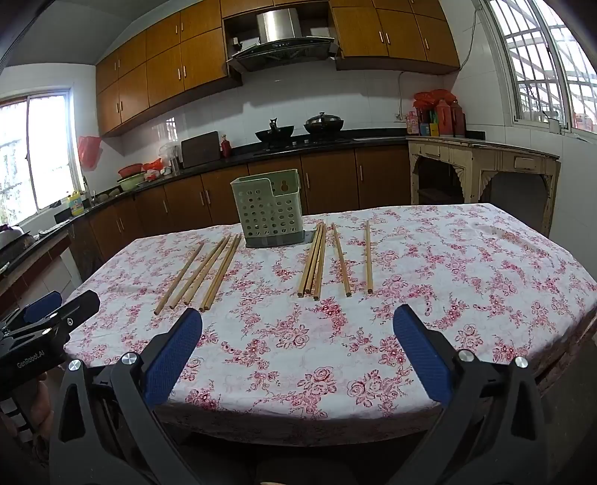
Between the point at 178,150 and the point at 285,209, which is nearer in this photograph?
the point at 285,209

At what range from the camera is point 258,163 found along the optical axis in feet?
5.059

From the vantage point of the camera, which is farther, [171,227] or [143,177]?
[143,177]

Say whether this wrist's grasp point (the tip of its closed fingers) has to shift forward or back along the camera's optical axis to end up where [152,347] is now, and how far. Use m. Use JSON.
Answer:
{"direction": "back", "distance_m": 0.059}

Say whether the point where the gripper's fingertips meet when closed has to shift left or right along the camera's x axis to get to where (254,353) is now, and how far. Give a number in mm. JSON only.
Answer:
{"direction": "left", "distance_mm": 51}

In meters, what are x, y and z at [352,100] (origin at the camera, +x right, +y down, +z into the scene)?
(0.492, -1.292, 1.775)

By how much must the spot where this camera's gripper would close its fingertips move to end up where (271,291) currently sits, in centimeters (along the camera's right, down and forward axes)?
(-4.1, 3.7, 20.8)

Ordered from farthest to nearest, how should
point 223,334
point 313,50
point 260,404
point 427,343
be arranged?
point 313,50 > point 223,334 > point 260,404 > point 427,343

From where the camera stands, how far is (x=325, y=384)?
0.190 m

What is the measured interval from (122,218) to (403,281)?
2046mm

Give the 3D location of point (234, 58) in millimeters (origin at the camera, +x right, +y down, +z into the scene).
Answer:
(-488, -1417, 1299)

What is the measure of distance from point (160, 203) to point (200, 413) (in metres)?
1.913

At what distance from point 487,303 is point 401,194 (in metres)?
1.500

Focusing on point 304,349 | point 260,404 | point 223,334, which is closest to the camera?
point 260,404

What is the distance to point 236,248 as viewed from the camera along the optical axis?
490 mm

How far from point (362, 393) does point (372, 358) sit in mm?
43

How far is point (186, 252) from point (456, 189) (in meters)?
1.605

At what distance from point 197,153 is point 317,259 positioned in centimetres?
208.7

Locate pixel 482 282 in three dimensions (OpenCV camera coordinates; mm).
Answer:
(276, 61, 260)

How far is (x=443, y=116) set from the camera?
1.427 m

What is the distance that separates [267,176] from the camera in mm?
471

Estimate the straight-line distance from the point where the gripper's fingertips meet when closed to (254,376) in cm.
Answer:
13.5

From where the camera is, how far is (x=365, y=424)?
0.152 meters

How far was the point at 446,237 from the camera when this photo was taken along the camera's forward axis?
0.407 m

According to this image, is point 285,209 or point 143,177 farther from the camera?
point 143,177

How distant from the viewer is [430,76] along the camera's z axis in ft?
5.124

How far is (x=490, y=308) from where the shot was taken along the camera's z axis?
21.8 cm
